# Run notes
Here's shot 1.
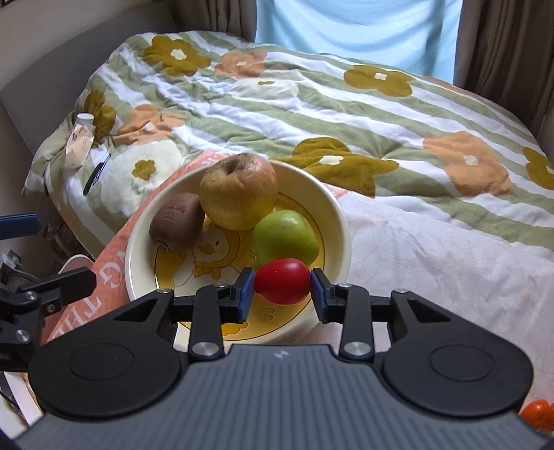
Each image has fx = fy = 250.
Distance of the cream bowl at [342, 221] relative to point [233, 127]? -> 58.6 centimetres
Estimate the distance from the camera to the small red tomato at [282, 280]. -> 13.1 centimetres
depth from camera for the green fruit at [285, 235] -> 18.9 centimetres
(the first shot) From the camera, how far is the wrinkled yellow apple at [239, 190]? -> 20.4 centimetres
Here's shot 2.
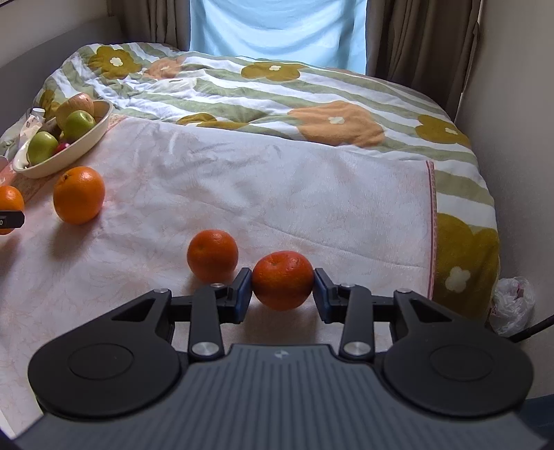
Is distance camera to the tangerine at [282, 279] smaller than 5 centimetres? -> nope
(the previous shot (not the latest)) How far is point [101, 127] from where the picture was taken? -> 72.4 centimetres
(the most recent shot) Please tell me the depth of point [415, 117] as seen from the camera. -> 78.6 centimetres
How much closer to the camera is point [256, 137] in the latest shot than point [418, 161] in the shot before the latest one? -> 25.0 centimetres
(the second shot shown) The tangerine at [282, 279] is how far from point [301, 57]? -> 151.8 centimetres
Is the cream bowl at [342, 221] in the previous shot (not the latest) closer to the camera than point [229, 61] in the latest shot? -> yep
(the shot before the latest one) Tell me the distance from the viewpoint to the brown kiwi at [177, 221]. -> 21.9 centimetres
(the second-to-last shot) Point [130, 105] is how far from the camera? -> 75.9 centimetres
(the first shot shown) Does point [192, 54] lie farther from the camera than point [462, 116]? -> yep
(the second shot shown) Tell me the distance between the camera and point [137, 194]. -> 23.1 centimetres
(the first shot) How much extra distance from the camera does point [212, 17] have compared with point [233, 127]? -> 39.3 centimetres
